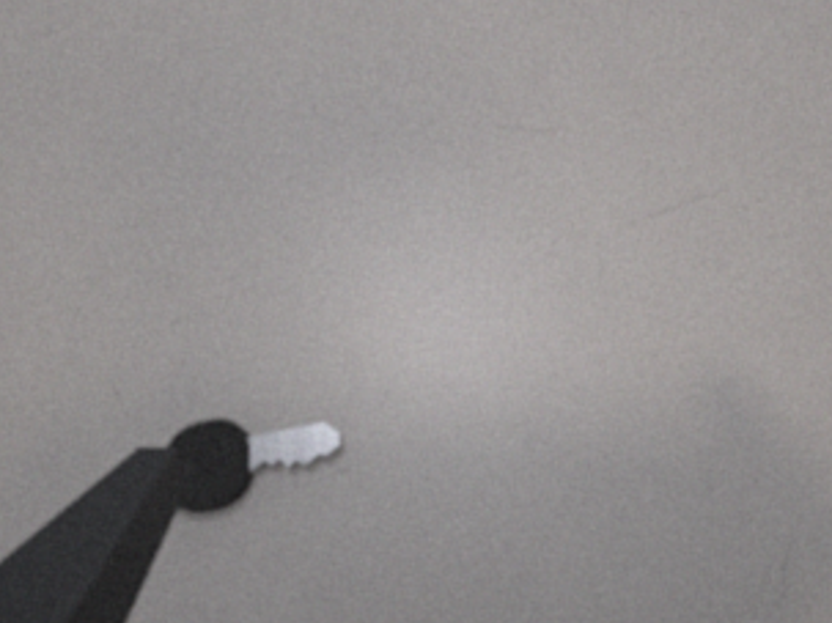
Operator: I need to center on the key at 243,456. Shift left or right?
Robot: Left.
Operator: I need to center on the spot at pixel 819,467. Shift left or right?
Robot: Right.
Operator: How much farther forward along the gripper's axis is the key at 243,456 than the fingertips?
Robot: 1.5 inches.
